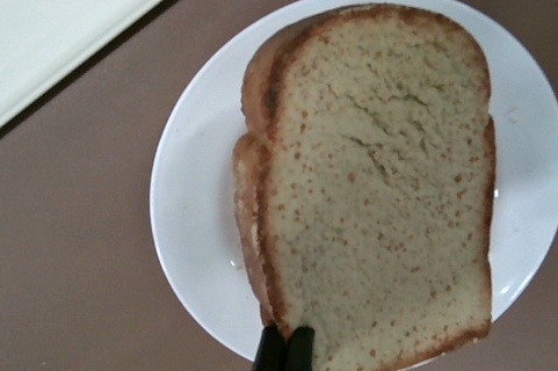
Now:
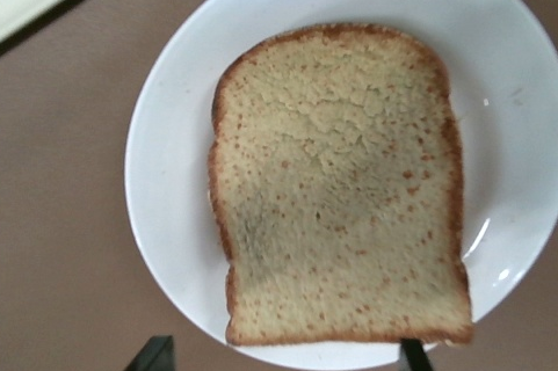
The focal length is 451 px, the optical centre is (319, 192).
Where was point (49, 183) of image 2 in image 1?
[84, 222]
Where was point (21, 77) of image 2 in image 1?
[55, 130]
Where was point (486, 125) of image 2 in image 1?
hidden
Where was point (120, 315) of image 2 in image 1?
[155, 338]
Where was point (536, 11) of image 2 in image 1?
[525, 30]
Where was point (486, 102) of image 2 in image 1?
hidden
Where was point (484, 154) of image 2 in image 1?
hidden
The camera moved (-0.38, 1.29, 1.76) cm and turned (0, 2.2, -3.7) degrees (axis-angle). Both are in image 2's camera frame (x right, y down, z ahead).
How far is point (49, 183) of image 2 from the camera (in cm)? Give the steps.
Same point in image 1: (84, 222)
Lens distortion: small
With the camera's turn undone = (84, 222) rotated by (0, -2.2, 3.7) degrees = (60, 207)
Disparity in y = 207 − 183 = 24 px
Pixels from centre = 207 − 192 = 15 px
Depth = (focal length × move down − pixels from centre × move ahead) / disparity = (451 × 1.29 − 15 × 1.76) / 24 = (581.79 − 26.4) / 24 = 555.39 / 24 = 23.1 cm
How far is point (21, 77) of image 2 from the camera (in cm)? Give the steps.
Same point in image 1: (55, 130)
Lens distortion: small
With the camera's turn undone = (55, 130) rotated by (0, -2.2, 3.7) degrees = (36, 111)
Disparity in y = 111 − 77 = 34 px
Pixels from centre = 111 − 192 = -81 px
Depth = (focal length × move down − pixels from centre × move ahead) / disparity = (451 × 1.29 − (-81) × 1.76) / 34 = (581.79 − (-142.56)) / 34 = 724.35 / 34 = 21.3 cm
